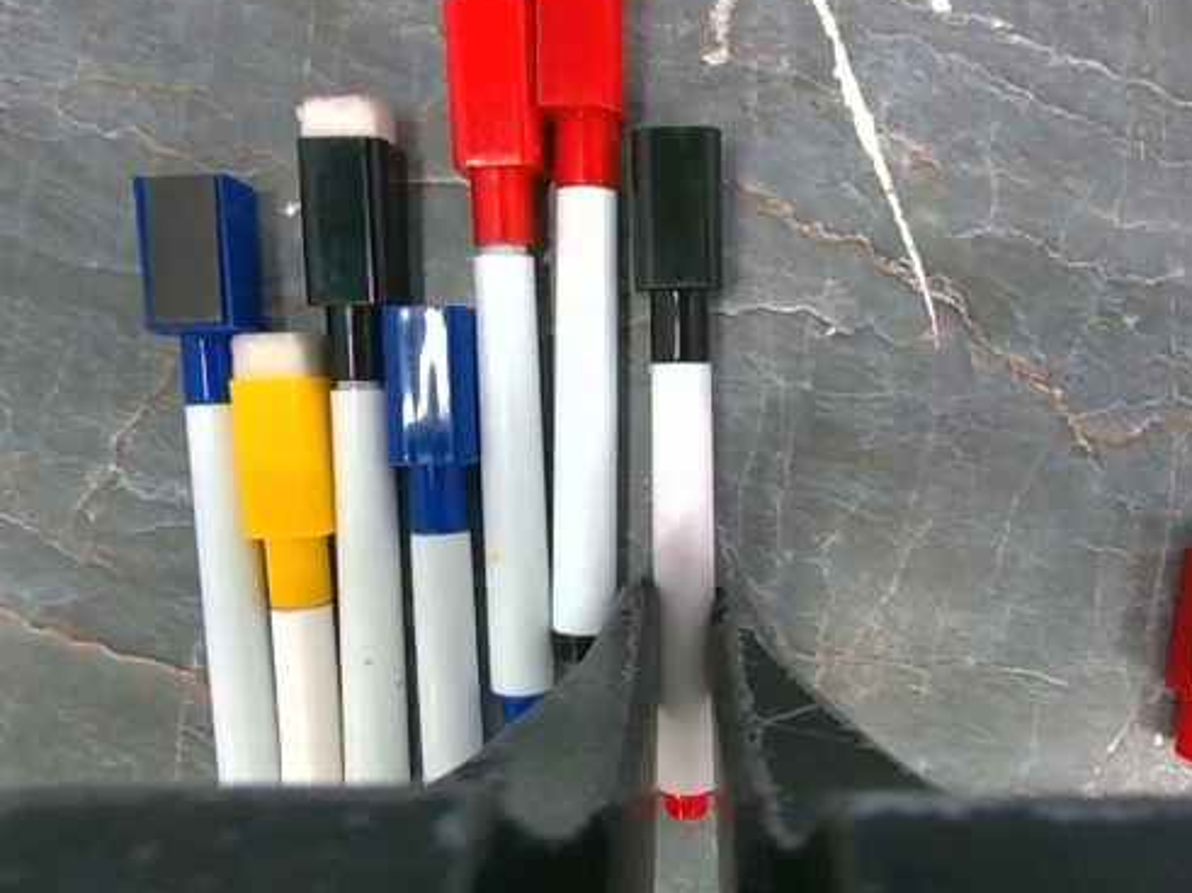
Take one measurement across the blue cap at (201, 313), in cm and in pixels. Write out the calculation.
Actual span ≈ 3.2 cm
Endpoints: (194, 176), (207, 402)
Apparent span = √((207 - 194)² + (402 - 176)²) = 226 px
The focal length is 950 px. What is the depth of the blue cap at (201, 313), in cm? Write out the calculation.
Depth = focal length × actual span / apparent span = 950 × 3.2 / 226 = 13.5 cm
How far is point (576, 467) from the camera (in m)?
0.142
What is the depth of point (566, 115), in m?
0.134
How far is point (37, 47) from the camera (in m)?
0.143
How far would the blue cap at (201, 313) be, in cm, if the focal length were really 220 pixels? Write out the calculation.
Depth = focal length × actual span / apparent span = 220 × 3.2 / 226 = 3.1 cm
